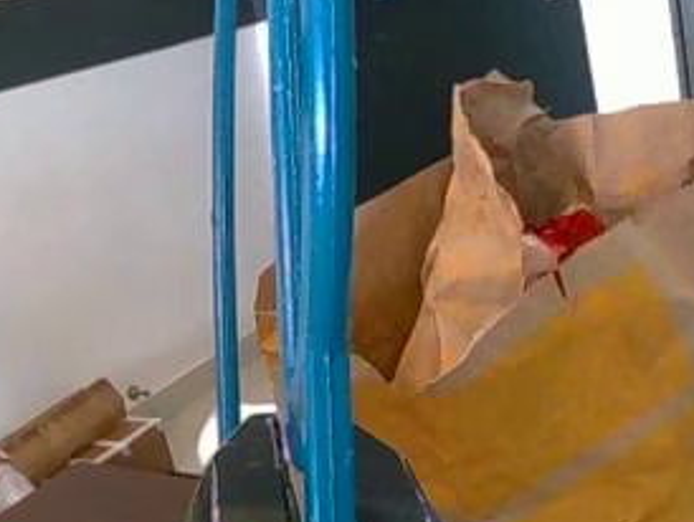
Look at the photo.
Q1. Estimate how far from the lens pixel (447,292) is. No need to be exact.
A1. 37 cm

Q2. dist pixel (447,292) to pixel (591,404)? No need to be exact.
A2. 9 cm

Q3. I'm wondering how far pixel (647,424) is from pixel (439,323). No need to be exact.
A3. 9 cm

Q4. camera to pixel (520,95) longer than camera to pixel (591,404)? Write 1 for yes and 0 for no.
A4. 1

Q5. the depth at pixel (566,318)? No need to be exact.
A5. 29 cm

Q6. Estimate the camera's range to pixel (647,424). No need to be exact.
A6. 29 cm

